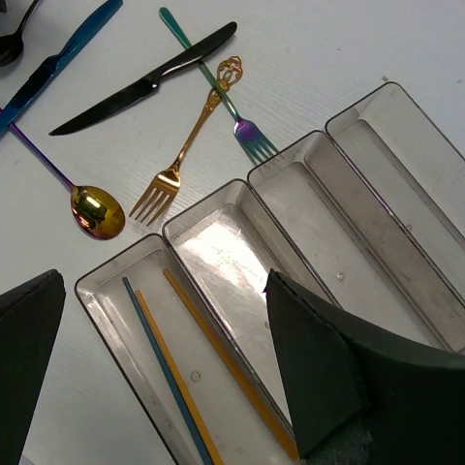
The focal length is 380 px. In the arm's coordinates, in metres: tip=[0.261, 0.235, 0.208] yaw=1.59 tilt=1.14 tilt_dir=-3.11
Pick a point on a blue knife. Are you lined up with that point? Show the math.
Blue knife: pixel (97, 19)
Spot straight below the gripper: (179, 310)
Gap right in the picture ≈ -0.087 m
Gap up in the picture ≈ 0.299 m
Picture right, in the arm's axes = (cos(yaw), sin(yaw)) = (cos(1.59), sin(1.59)) = (-0.019, 1.000)
Picture up, in the arm's axes = (-sin(yaw), cos(yaw)) = (-1.000, -0.019)
Move = gap right · picture right + gap up · picture up = -0.087 · (-0.019, 1.000) + 0.299 · (-1.000, -0.019) = (-0.297, -0.093) m
Goal = tip + move = (0.261, 0.235) + (-0.297, -0.093) = (-0.036, 0.142) m
Length of the move = √((-0.297)² + (-0.093)²) = 0.311 m
Lined up (within 0.02 m)? 0.311 ≥ 0.02, so no
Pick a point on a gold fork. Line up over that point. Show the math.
Gold fork: pixel (164, 188)
Spot straight below the gripper: (179, 310)
Gap right in the picture ≈ -0.015 m
Gap up in the picture ≈ 0.112 m
Picture right, in the arm's axes = (cos(yaw), sin(yaw)) = (cos(1.59), sin(1.59)) = (-0.019, 1.000)
Picture up, in the arm's axes = (-sin(yaw), cos(yaw)) = (-1.000, -0.019)
Move = gap right · picture right + gap up · picture up = -0.015 · (-0.019, 1.000) + 0.112 · (-1.000, -0.019) = (-0.112, -0.017) m
Goal = tip + move = (0.261, 0.235) + (-0.112, -0.017) = (0.149, 0.218) m
Length of the move = √((-0.112)² + (-0.017)²) = 0.113 m
Lined up to begin with (within 0.02 m)? 0.113 ≥ 0.02, so no
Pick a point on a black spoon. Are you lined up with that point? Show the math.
Black spoon: pixel (4, 48)
Spot straight below the gripper: (179, 310)
Gap right in the picture ≈ -0.176 m
Gap up in the picture ≈ 0.255 m
Picture right, in the arm's axes = (cos(yaw), sin(yaw)) = (cos(1.59), sin(1.59)) = (-0.019, 1.000)
Picture up, in the arm's axes = (-sin(yaw), cos(yaw)) = (-1.000, -0.019)
Move = gap right · picture right + gap up · picture up = -0.176 · (-0.019, 1.000) + 0.255 · (-1.000, -0.019) = (-0.252, -0.181) m
Goal = tip + move = (0.261, 0.235) + (-0.252, -0.181) = (0.009, 0.054) m
Length of the move = √((-0.252)² + (-0.181)²) = 0.310 m
Lined up (within 0.02 m)? 0.310 ≥ 0.02, so no
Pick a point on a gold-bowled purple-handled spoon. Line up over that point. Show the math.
Gold-bowled purple-handled spoon: pixel (97, 212)
Spot straight below the gripper: (179, 310)
Gap right in the picture ≈ -0.075 m
Gap up in the picture ≈ 0.086 m
Picture right, in the arm's axes = (cos(yaw), sin(yaw)) = (cos(1.59), sin(1.59)) = (-0.019, 1.000)
Picture up, in the arm's axes = (-sin(yaw), cos(yaw)) = (-1.000, -0.019)
Move = gap right · picture right + gap up · picture up = -0.075 · (-0.019, 1.000) + 0.086 · (-1.000, -0.019) = (-0.085, -0.077) m
Goal = tip + move = (0.261, 0.235) + (-0.085, -0.077) = (0.176, 0.158) m
Length of the move = √((-0.085)² + (-0.077)²) = 0.115 m
Lined up to begin with (within 0.02 m)? 0.115 ≥ 0.02, so no
